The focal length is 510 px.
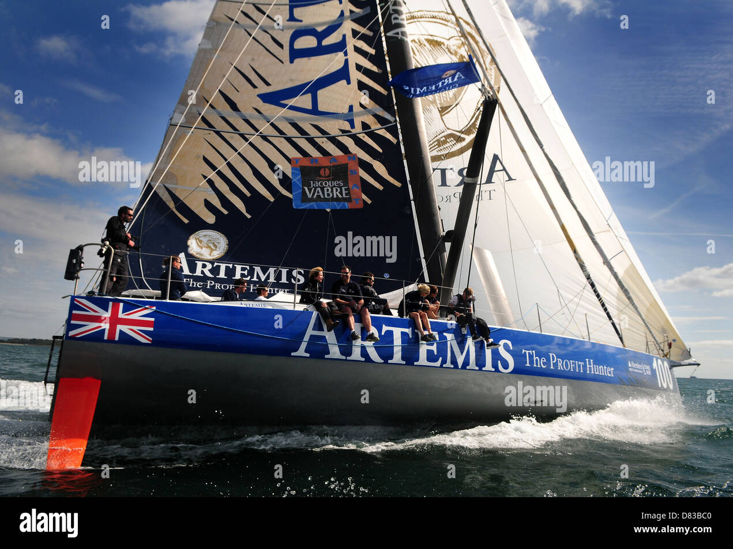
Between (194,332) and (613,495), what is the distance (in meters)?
4.73

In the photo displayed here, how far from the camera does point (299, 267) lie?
32.4 ft

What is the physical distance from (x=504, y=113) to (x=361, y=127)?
278 centimetres

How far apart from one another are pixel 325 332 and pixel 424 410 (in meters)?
1.80

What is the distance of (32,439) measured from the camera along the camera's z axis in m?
6.50

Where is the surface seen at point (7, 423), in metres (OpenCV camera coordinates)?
(-5.45, 2.27, 7.66)

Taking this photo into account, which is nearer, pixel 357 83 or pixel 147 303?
pixel 147 303

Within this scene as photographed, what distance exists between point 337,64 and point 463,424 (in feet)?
24.6

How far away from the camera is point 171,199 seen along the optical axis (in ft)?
31.5

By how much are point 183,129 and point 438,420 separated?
288 inches

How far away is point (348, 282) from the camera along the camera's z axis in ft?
23.1

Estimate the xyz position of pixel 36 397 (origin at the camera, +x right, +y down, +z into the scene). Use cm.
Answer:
(-764, 285, 1167)

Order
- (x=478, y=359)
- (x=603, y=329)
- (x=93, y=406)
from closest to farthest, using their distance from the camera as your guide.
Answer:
(x=93, y=406)
(x=478, y=359)
(x=603, y=329)

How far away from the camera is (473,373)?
23.5 ft

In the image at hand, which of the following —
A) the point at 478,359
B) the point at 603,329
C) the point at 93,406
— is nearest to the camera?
the point at 93,406

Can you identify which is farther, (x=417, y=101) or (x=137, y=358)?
(x=417, y=101)

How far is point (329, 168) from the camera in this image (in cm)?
1005

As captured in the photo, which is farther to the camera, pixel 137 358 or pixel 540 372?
pixel 540 372

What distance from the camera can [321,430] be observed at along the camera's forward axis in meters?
6.46

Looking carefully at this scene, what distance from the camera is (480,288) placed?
32.8 feet

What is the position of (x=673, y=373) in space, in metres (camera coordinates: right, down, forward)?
(6.89, 2.23, 11.37)

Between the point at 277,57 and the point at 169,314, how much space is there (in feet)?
22.5

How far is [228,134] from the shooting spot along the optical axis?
33.0ft
